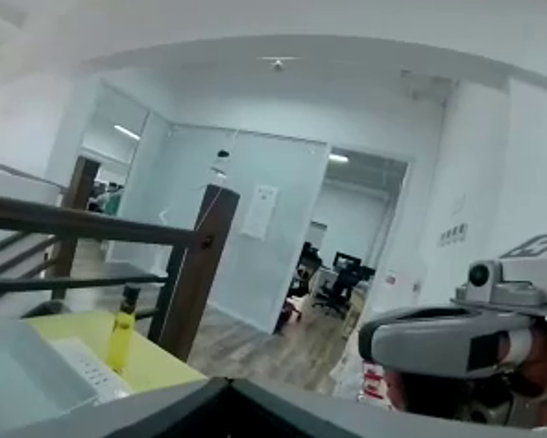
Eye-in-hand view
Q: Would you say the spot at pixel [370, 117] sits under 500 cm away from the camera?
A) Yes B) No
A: A) Yes
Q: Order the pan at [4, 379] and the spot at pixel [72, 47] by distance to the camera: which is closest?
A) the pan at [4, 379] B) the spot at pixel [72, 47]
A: A) the pan at [4, 379]
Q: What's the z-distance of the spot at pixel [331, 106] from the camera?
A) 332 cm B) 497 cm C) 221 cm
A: A) 332 cm
